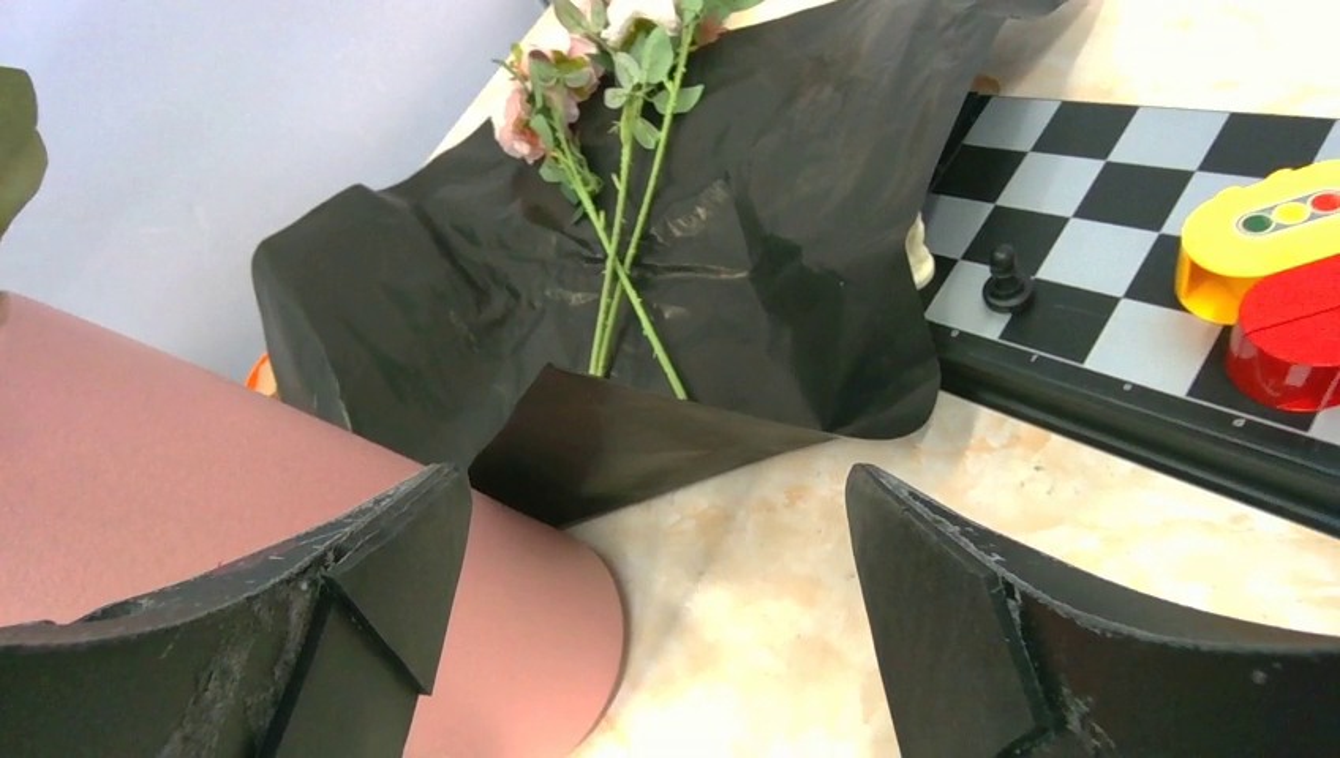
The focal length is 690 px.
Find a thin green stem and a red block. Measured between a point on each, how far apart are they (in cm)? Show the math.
Thin green stem: at (639, 228), depth ≈ 49.8 cm
Red block: at (1287, 332), depth ≈ 21.8 cm
Difference in the image plane ≈ 24.2 cm
Depth difference = 49.8 − 21.8 = 28.0 cm
Total distance = √(difference in the image plane² + depth difference²) = √(24.2² + 28.0²) = 37.0 cm
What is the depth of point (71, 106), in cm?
58.0
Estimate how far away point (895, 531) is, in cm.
11.8
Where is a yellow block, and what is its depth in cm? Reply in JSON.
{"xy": [1263, 228], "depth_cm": 23.6}
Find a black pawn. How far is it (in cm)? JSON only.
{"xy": [1007, 291], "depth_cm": 29.5}
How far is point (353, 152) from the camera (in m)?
0.755
